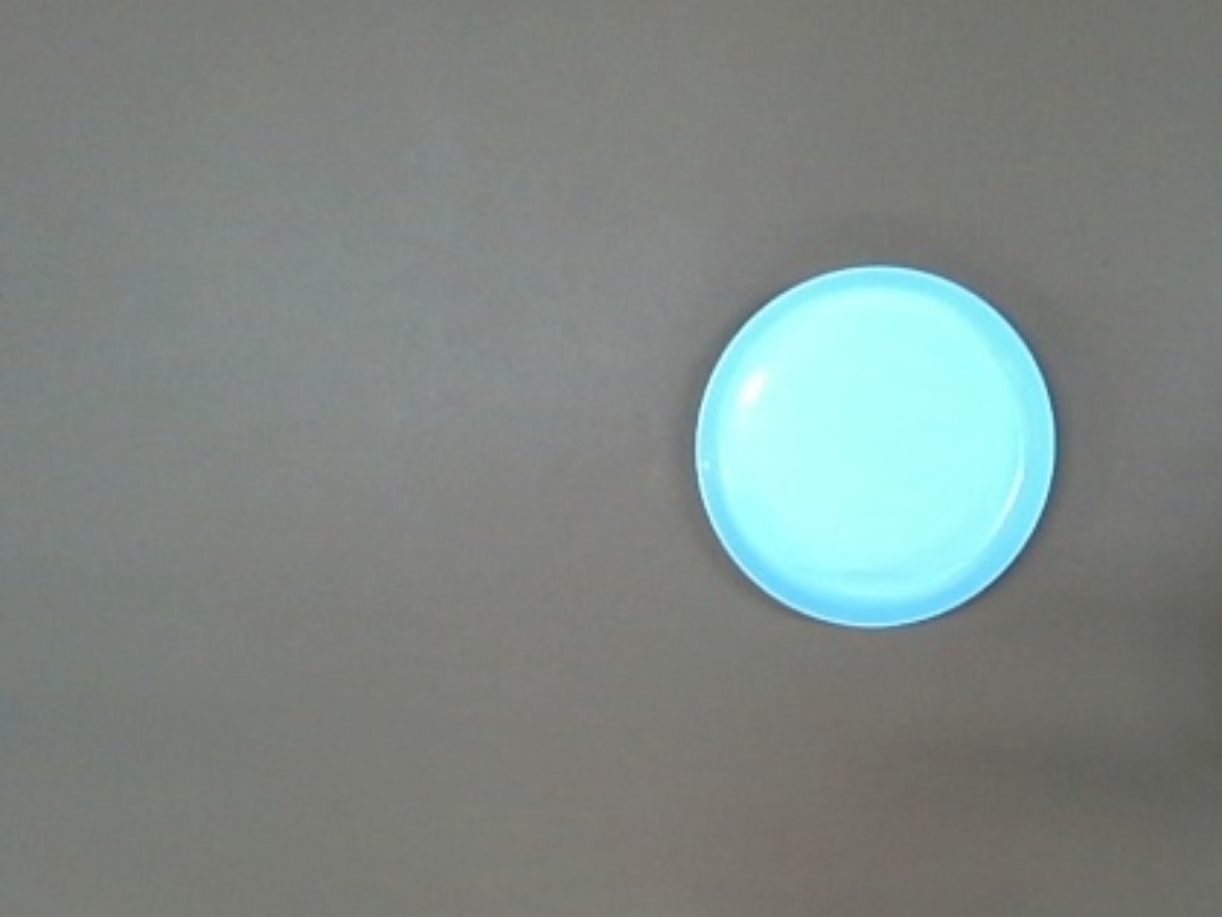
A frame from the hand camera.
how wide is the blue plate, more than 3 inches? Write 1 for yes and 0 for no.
1
